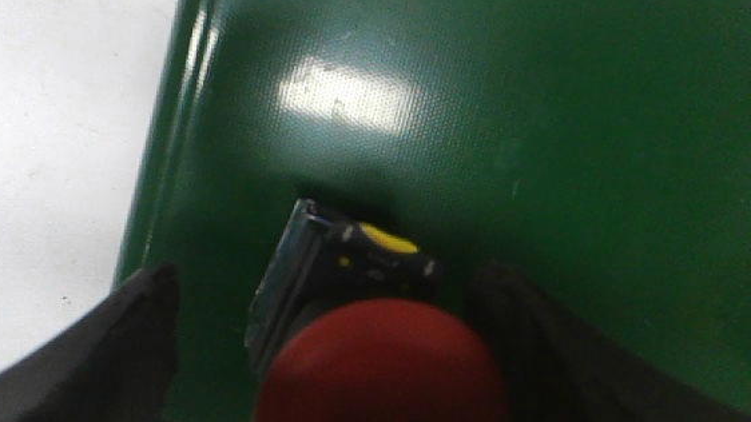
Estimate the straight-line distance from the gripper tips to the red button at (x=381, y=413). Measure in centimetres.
around 2.2 cm
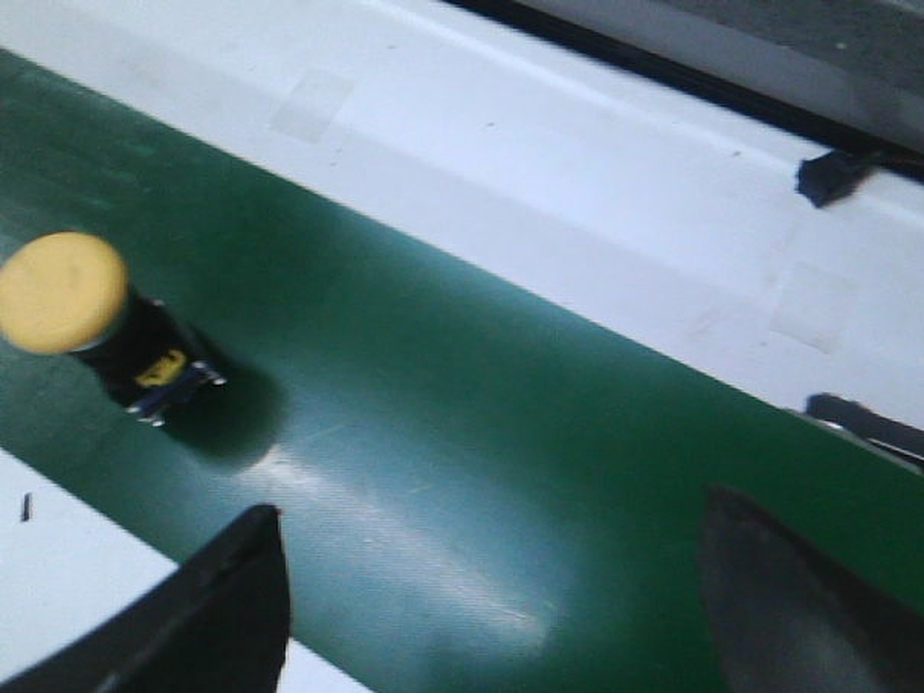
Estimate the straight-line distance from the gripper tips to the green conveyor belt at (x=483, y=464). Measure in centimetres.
around 14.3 cm
